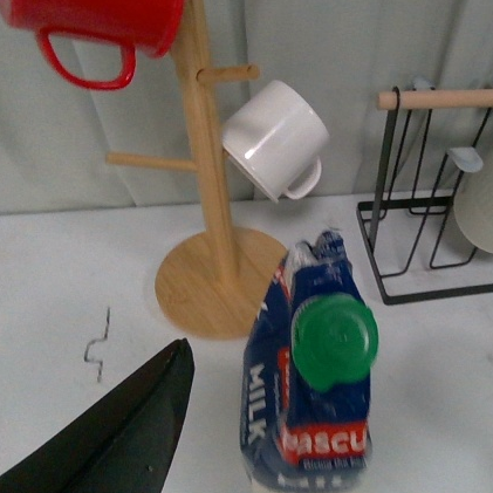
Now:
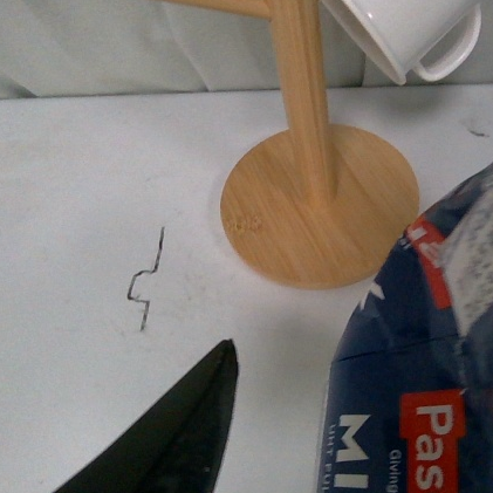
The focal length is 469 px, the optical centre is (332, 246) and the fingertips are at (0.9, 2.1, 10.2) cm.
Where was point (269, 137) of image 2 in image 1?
[188, 238]
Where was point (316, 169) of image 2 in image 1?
[225, 258]
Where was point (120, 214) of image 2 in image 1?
[72, 300]
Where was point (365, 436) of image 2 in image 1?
[263, 374]
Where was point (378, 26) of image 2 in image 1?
[258, 173]
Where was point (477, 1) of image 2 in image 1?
[316, 155]
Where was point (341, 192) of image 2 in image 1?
[242, 273]
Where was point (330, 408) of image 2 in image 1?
[245, 370]
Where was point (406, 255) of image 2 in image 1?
[276, 287]
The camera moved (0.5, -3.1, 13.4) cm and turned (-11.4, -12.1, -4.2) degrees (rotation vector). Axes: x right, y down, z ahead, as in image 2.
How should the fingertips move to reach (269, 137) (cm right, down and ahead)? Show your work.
In image 1: (188, 238)
Lens distortion: small, but there's too little parallax to triangulate reliably
Estimated depth: about 32.4 cm
Right of the camera = (x - centre x) * depth / focal length = (269 - 332) * 32.4 / 469 = -4.4 cm
Down from the camera = (y - centre y) * depth / focal length = (137 - 246) * 32.4 / 469 = -7.5 cm
From the fingertips = (right, down, depth) - fingertips = (-4.4, -7.5, 32.4) - (0.9, 2.1, 10.2) = (-5.3, -9.6, 22.2) cm
Would closing now pinch that exact spot? no
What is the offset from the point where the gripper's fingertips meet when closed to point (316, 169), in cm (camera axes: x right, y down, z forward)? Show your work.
In image 1: (225, 258)
Lens distortion: small, but there's too little parallax to triangulate reliably
Estimated depth: about 26.2 cm
Right of the camera = (x - centre x) * depth / focal length = (316 - 332) * 26.2 / 469 = -0.9 cm
Down from the camera = (y - centre y) * depth / focal length = (169 - 246) * 26.2 / 469 = -4.3 cm
From the fingertips = (right, down, depth) - fingertips = (-0.9, -4.3, 26.2) - (0.9, 2.1, 10.2) = (-1.8, -6.4, 16.0) cm
Would closing now pinch that exact spot? no
